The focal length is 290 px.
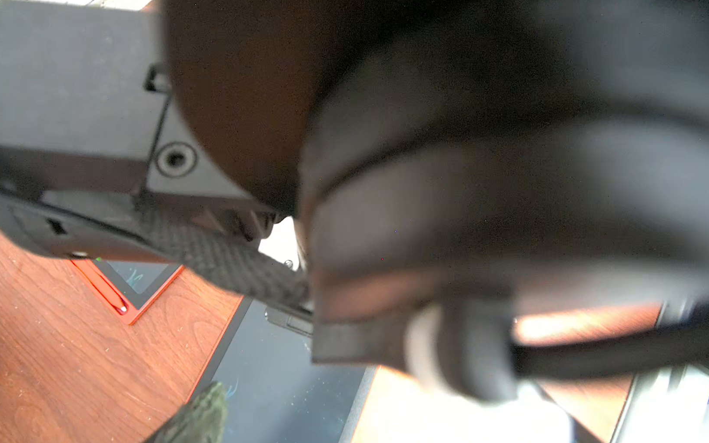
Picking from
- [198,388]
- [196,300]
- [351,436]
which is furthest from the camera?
[196,300]

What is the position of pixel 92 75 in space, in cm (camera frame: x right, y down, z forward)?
(-6.4, -3.4, 7.6)

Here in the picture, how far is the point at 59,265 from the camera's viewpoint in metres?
0.305

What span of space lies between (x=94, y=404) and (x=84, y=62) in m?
0.305

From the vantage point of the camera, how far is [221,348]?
0.268m

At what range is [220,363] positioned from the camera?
265 millimetres

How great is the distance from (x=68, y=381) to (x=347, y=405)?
0.806 ft

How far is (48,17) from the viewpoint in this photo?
0.078 metres

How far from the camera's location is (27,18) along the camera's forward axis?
0.255ft

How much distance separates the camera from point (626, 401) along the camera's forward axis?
22.9cm

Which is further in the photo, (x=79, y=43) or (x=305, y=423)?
(x=305, y=423)

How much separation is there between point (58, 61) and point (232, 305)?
234 mm

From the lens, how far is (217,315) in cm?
27.8

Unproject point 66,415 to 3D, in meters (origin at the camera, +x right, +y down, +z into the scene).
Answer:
(-0.244, 0.155, 0.263)

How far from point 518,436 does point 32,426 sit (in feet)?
1.333

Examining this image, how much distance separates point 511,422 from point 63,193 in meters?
0.304

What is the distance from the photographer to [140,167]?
0.073 metres

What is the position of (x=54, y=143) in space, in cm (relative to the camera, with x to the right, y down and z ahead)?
(-7.0, -1.7, 7.3)

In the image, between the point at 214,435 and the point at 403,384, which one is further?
the point at 403,384

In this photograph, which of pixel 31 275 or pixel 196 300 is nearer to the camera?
pixel 196 300

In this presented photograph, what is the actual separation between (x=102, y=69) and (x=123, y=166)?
0.94 inches

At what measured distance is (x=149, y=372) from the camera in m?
0.268

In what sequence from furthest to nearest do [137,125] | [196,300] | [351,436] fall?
[196,300] > [351,436] > [137,125]
